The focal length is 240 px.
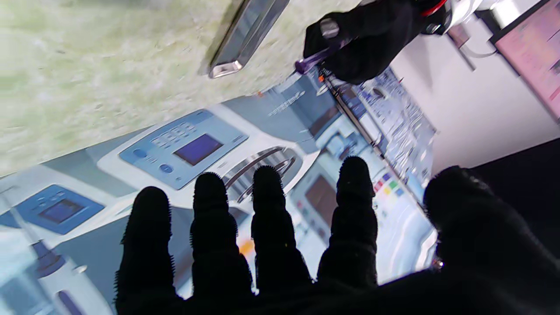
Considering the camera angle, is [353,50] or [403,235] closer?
[353,50]

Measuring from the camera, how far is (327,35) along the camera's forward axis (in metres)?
0.18

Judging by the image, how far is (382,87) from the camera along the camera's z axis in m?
2.52

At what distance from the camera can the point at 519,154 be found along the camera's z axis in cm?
323.9

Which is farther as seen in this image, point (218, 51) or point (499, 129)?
point (499, 129)

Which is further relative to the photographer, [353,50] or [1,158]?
[1,158]

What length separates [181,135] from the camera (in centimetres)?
69.2

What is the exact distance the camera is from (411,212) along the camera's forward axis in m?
1.34

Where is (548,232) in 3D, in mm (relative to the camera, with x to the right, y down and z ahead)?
(3150, 861, 2718)

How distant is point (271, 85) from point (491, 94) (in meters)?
3.18

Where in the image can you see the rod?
(311,61)

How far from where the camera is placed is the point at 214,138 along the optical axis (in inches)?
29.96

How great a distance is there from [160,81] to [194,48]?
96 millimetres

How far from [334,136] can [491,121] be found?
3048 mm

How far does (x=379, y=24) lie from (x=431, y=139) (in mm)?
3103

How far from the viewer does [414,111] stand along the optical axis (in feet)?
9.50

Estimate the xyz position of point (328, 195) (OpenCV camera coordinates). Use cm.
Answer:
(20.4, 15.2, 97.3)

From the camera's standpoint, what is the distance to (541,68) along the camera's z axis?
2.081 ft
